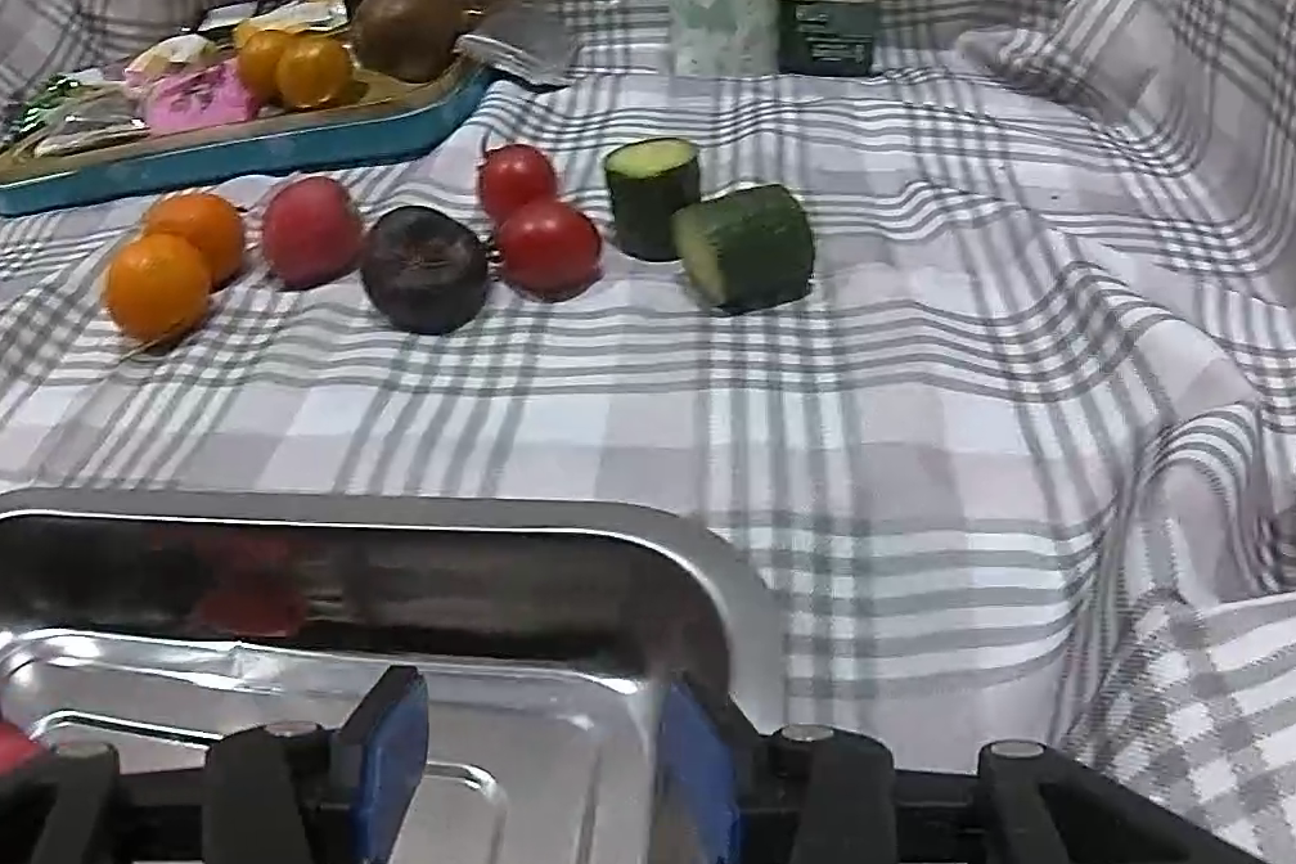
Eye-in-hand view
What would you say the width of the red radish located at (307, 224) is, in inches? 1.6 inches
Kindly provide the distance between the red radish located at (307, 224) and the dark fruit located at (421, 264). Use inches. 2.3 inches
Width of the dark fruit located at (421, 264) greater than 1.2 inches? (yes/no) Yes
Which one is closer up, the shiny rectangular steel tray located at (549, 624) or the dark fruit located at (421, 264)? The shiny rectangular steel tray
